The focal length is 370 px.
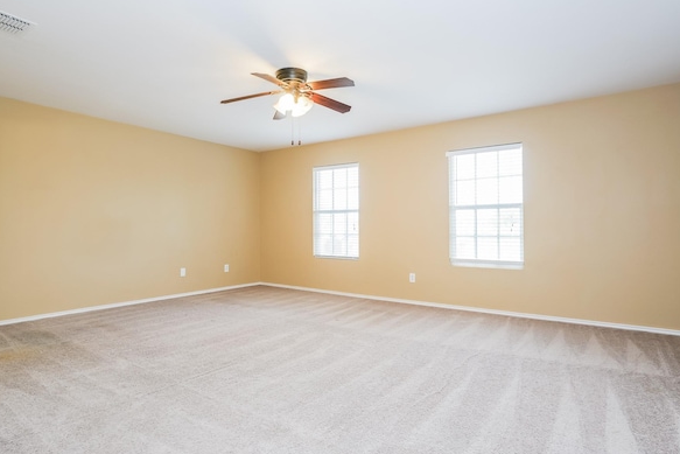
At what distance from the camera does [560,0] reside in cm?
235

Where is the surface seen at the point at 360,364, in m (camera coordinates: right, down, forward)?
(0.17, 1.10, 2.98)

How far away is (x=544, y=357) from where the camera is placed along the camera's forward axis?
312cm

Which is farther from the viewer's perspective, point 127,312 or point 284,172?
point 284,172

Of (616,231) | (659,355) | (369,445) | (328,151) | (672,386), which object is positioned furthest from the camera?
(328,151)

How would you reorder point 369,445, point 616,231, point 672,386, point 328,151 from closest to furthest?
point 369,445 → point 672,386 → point 616,231 → point 328,151

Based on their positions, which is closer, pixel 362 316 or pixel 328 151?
pixel 362 316

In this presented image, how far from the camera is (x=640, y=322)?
3841mm

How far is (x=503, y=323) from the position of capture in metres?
4.21

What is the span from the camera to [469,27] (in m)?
2.68

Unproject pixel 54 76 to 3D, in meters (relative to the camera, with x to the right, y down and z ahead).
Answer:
(-2.73, -1.44, 3.58)

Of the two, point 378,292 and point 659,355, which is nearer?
point 659,355

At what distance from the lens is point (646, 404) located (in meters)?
2.27

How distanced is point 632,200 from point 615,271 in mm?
768

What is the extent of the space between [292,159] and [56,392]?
16.2 ft

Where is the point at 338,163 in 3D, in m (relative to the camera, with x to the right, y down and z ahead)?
(-0.02, -1.03, 6.11)

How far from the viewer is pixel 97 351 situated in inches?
129

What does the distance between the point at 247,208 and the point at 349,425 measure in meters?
5.41

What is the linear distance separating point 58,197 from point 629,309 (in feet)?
21.8

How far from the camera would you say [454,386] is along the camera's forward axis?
8.41 ft

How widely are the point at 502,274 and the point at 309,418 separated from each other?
334cm

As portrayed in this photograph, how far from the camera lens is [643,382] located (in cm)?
260

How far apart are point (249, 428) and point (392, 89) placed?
3288 millimetres
